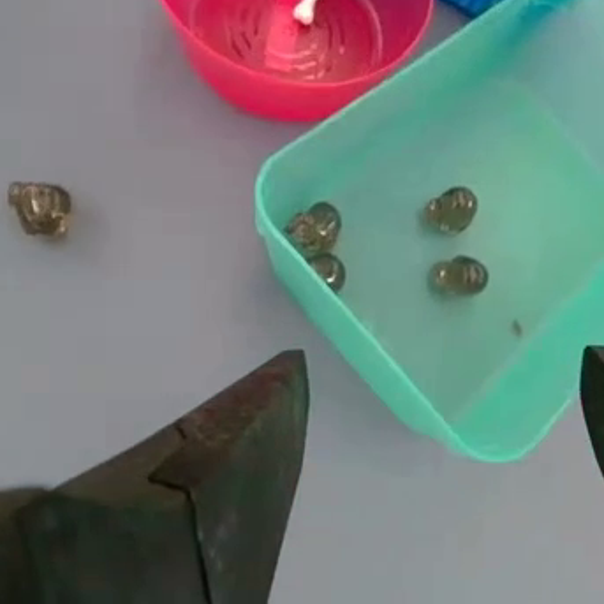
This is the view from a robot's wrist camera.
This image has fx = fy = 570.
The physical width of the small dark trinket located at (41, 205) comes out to 2 centimetres.
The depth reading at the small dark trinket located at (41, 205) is 21 centimetres.
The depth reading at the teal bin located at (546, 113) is 30 centimetres.
